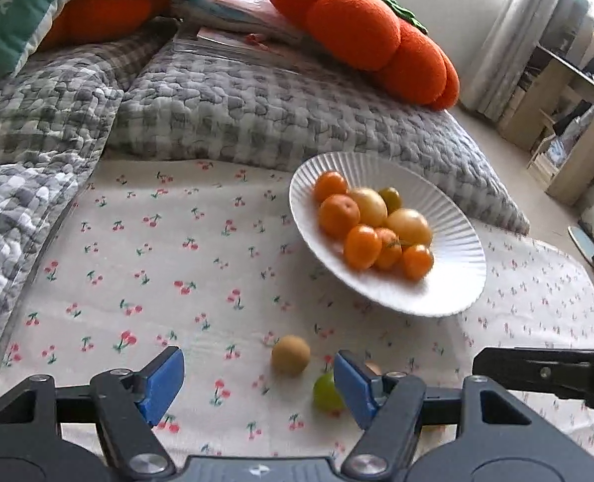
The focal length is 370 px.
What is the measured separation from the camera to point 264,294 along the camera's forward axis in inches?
11.71

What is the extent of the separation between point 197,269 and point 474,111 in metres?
2.437

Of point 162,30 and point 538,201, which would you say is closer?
point 162,30

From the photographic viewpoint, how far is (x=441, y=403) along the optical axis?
0.085m

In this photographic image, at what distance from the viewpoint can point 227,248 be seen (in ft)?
1.049

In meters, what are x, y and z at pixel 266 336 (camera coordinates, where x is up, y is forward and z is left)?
(-0.071, 0.271, 0.023)

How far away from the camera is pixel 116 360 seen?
22.1cm

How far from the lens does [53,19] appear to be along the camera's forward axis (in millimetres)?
315

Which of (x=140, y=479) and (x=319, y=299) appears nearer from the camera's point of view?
(x=140, y=479)

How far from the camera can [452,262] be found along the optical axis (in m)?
0.355

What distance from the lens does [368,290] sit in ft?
0.933

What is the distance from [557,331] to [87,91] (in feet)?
2.042

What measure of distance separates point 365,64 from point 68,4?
16.41 inches

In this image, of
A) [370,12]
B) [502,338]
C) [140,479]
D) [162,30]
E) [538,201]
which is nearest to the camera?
[140,479]

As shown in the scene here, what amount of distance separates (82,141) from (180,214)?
0.125 metres

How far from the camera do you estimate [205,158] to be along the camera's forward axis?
0.390 m

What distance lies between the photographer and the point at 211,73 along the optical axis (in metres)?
0.404

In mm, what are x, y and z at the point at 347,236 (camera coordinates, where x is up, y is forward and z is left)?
(4, 311, -43)

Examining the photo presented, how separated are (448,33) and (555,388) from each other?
2482 mm

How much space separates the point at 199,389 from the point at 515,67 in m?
2.481

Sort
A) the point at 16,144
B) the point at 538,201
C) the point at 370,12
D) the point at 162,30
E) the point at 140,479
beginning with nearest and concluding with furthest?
the point at 140,479 → the point at 16,144 → the point at 370,12 → the point at 162,30 → the point at 538,201

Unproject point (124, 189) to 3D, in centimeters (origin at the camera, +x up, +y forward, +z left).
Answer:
(5.3, 33.4, 16.7)

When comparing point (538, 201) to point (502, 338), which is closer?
point (502, 338)
